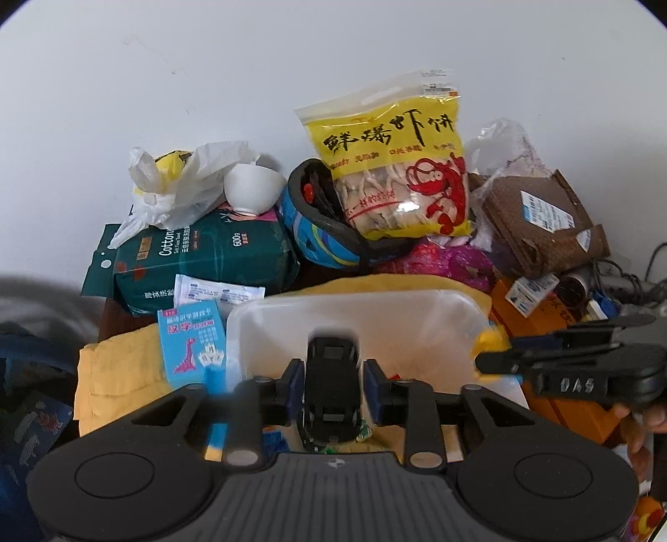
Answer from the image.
Which is nearest the camera out of the black toy car at pixel (331, 387) and the white plastic bin at pixel (354, 308)?
The black toy car
So how far away from us is the brown parcel at pixel (537, 220) in this picture in metres?
0.428 m
whats closer to the camera the green cotton-tissue pack at pixel (200, 259) or the blue card box at pixel (192, 346)
The blue card box
